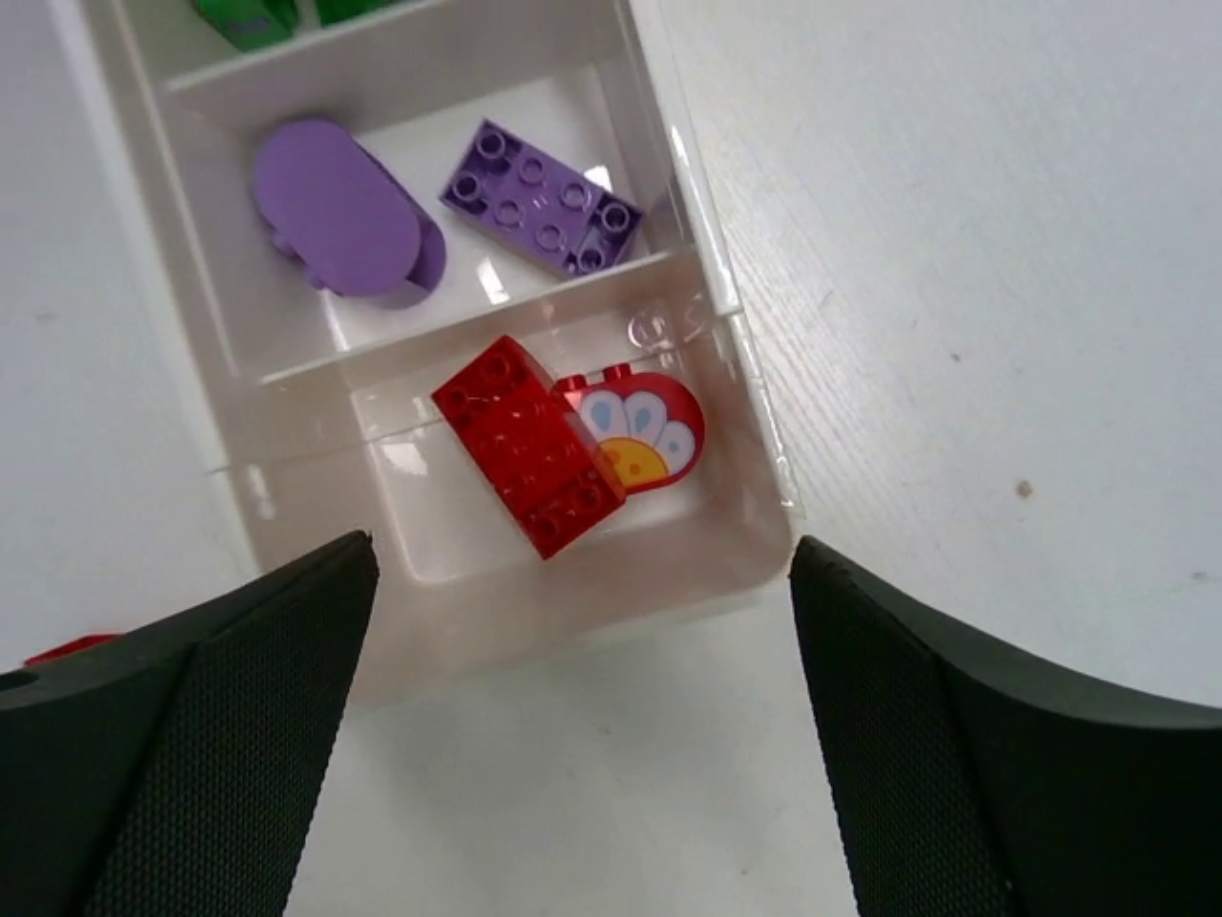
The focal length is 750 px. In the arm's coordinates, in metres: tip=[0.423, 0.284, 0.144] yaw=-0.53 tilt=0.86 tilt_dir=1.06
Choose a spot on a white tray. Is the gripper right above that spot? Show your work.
White tray: pixel (302, 383)
Spot straight below the gripper: (596, 516)
Gap right in the image ≈ -0.092 m
Gap up in the image ≈ 0.040 m
Image right, in the arm's axes = (cos(yaw), sin(yaw)) = (cos(-0.53), sin(-0.53)) = (0.863, -0.506)
Image up, in the arm's axes = (-sin(yaw), cos(yaw)) = (0.506, 0.863)
Move = gap right × image right + gap up × image up = -0.092 × (0.863, -0.506) + 0.040 × (0.506, 0.863) = (-0.059, 0.081) m
Goal = tip + move = (0.423, 0.284) + (-0.059, 0.081) = (0.364, 0.365) m
Length of the move = √((-0.059)² + 0.081²) = 0.100 m
Lined up (within 0.02 m)? 0.100 ≥ 0.02, so no
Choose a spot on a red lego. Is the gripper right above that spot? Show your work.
Red lego: pixel (524, 434)
Spot straight below the gripper: (596, 516)
Gap right in the image ≈ -0.022 m
Gap up in the image ≈ 0.024 m
Image right, in the arm's axes = (cos(yaw), sin(yaw)) = (cos(-0.53), sin(-0.53)) = (0.863, -0.506)
Image up, in the arm's axes = (-sin(yaw), cos(yaw)) = (0.506, 0.863)
Move = gap right × image right + gap up × image up = -0.022 × (0.863, -0.506) + 0.024 × (0.506, 0.863) = (-0.007, 0.032) m
Goal = tip + move = (0.423, 0.284) + (-0.007, 0.032) = (0.416, 0.316) m
Length of the move = √((-0.007)² + 0.032²) = 0.033 m
Lined up (within 0.02 m)? 0.033 ≥ 0.02, so no
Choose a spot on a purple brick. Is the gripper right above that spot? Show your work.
Purple brick: pixel (537, 205)
Spot straight below the gripper: (596, 516)
Gap right in the image ≈ -0.021 m
Gap up in the image ≈ 0.101 m
Image right, in the arm's axes = (cos(yaw), sin(yaw)) = (cos(-0.53), sin(-0.53)) = (0.863, -0.506)
Image up, in the arm's axes = (-sin(yaw), cos(yaw)) = (0.506, 0.863)
Move = gap right × image right + gap up × image up = -0.021 × (0.863, -0.506) + 0.101 × (0.506, 0.863) = (0.033, 0.098) m
Goal = tip + move = (0.423, 0.284) + (0.033, 0.098) = (0.456, 0.382) m
Length of the move = √(0.033² + 0.098²) = 0.103 m
Lined up (within 0.02 m)? 0.103 ≥ 0.02, so no
